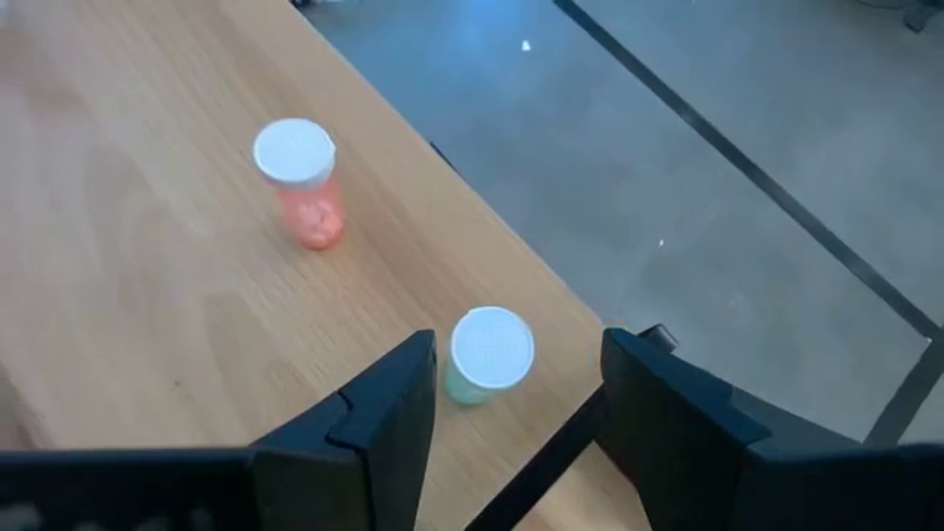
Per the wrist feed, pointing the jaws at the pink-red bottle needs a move up.
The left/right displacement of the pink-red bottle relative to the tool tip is 0.076 meters left.
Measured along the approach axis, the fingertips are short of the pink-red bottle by 0.073 meters.
